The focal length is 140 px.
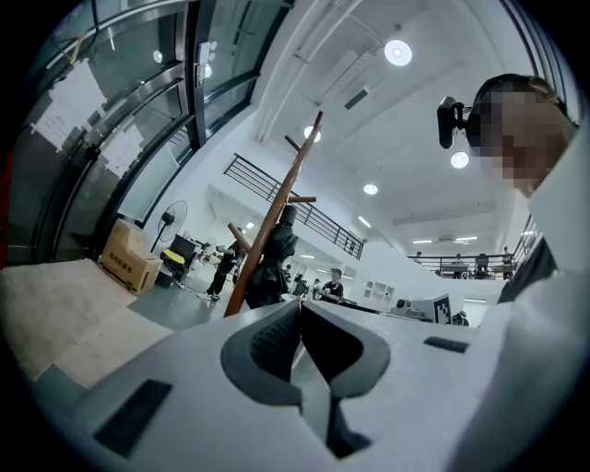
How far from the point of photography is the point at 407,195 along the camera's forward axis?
15.647ft

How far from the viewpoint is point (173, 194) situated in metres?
2.007

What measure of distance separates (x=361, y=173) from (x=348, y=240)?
272.4 cm

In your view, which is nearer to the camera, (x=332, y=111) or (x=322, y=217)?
(x=332, y=111)

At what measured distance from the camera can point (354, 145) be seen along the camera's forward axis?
13.069ft

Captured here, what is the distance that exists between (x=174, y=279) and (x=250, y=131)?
437.1 cm

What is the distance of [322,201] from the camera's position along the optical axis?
17.218 ft

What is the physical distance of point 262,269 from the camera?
0.306 m

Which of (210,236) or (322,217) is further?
(210,236)

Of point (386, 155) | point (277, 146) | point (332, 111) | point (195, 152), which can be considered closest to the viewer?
point (195, 152)

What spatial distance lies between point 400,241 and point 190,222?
10.451 meters

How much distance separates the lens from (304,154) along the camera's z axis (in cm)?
43.2

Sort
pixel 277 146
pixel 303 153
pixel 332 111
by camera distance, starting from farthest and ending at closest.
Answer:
pixel 277 146 → pixel 332 111 → pixel 303 153

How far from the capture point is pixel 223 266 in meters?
2.616

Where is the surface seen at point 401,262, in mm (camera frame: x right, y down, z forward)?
(3581, 984, 4061)

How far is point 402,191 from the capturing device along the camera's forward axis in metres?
4.710

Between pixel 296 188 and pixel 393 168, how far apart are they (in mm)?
3566

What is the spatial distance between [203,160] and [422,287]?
6661 mm

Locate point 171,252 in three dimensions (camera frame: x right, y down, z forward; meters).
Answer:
(-2.120, 0.312, 1.861)

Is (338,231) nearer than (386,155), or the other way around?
(386,155)

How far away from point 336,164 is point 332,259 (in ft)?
12.225

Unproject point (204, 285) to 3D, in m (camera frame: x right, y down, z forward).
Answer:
(-2.201, 1.230, 2.834)

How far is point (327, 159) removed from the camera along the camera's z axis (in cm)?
490.9
